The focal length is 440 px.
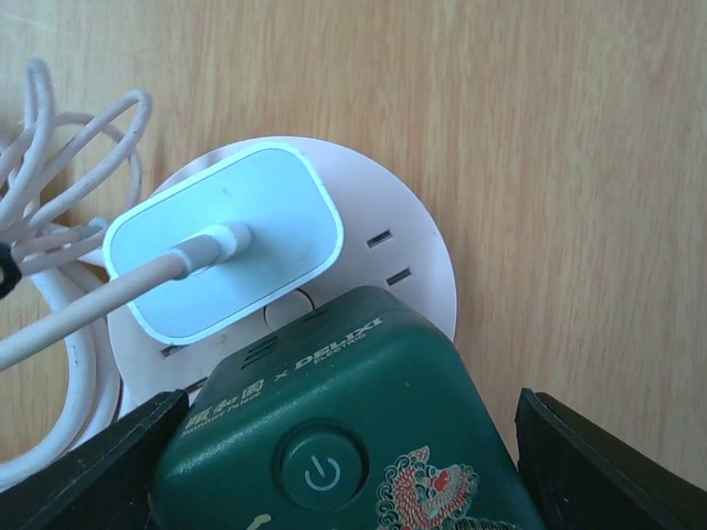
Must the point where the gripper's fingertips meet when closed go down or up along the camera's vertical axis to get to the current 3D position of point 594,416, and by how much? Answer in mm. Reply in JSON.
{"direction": "down", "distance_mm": 28}

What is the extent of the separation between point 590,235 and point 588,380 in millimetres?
57

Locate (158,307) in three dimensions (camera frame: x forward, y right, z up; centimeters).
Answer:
(8.3, -3.7, -0.9)

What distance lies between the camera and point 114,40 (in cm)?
14.4

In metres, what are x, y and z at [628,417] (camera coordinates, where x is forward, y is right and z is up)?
(0.172, 0.111, -0.063)

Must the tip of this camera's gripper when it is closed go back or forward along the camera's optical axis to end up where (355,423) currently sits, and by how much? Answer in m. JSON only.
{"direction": "back", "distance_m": 0.027}

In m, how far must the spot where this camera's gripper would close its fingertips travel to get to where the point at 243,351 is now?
0.040

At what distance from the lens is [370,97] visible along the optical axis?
15.4 cm

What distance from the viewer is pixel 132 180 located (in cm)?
14.5

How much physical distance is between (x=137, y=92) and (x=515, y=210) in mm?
139

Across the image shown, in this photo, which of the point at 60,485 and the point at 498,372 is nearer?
the point at 60,485

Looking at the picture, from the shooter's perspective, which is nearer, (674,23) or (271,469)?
(271,469)

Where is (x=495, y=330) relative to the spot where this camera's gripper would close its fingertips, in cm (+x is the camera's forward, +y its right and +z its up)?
(6.9, 5.4, 0.8)

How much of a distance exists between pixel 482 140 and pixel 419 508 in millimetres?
129

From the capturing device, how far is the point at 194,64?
0.482ft

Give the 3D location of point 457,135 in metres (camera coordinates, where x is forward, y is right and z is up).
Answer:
(0.158, 0.039, 0.046)

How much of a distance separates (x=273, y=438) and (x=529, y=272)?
0.127m

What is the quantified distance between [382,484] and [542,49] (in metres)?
0.160

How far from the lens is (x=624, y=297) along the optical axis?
0.169 meters

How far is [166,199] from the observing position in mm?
83

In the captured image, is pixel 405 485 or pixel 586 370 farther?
pixel 586 370

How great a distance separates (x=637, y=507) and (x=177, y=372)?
0.112 metres

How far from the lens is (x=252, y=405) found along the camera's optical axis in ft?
0.232

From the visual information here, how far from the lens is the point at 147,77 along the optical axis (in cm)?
14.5

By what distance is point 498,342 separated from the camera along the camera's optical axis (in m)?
0.165
